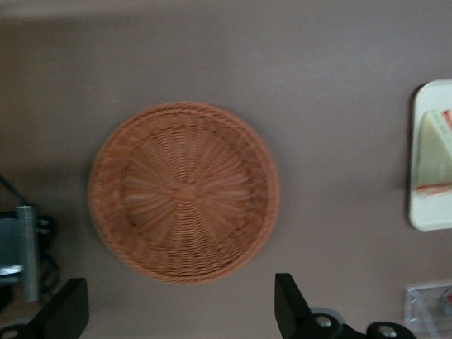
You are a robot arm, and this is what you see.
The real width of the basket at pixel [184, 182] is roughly 29.2cm.
